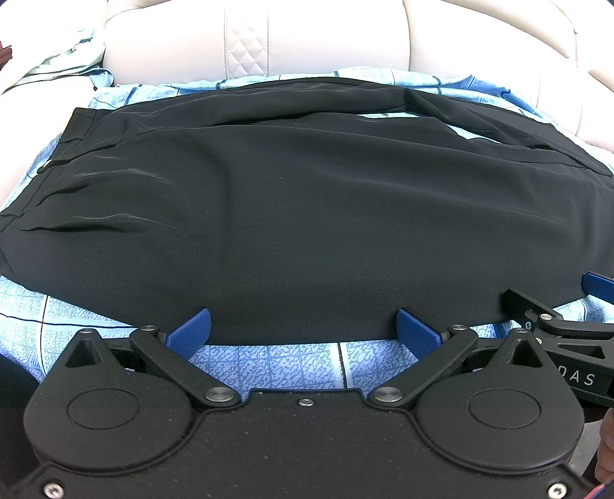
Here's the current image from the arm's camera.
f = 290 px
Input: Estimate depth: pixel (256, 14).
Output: ~412 mm
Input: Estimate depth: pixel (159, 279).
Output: ~158 mm
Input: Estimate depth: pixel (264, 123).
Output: ~278 mm
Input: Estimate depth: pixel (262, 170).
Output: ~211 mm
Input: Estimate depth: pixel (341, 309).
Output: ~151 mm
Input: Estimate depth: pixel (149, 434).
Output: ~41 mm
